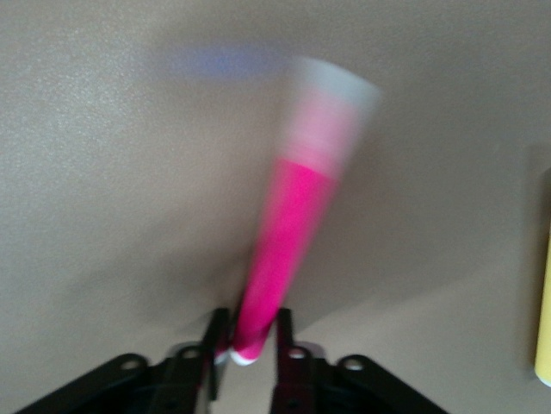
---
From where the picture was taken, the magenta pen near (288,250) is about 14 cm away.
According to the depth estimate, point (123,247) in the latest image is 14 cm from the camera.
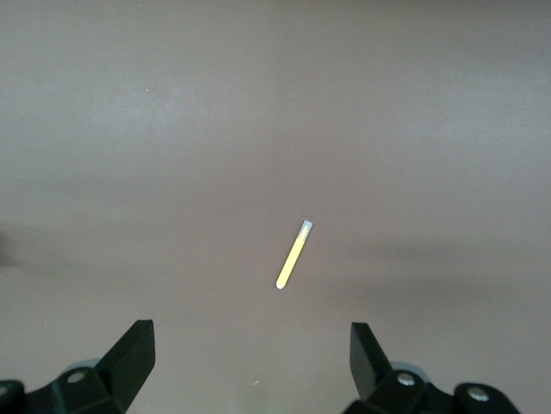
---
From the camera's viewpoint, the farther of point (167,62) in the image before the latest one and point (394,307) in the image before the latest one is point (394,307) in the image before the latest one.
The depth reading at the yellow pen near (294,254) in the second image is 60 cm.
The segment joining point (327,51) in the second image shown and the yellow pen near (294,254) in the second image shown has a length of 35 cm.
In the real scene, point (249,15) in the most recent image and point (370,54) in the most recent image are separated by 21 cm, point to point.
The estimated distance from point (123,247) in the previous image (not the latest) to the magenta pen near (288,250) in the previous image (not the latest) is 7 cm.
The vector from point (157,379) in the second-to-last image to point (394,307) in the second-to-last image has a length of 11 cm.
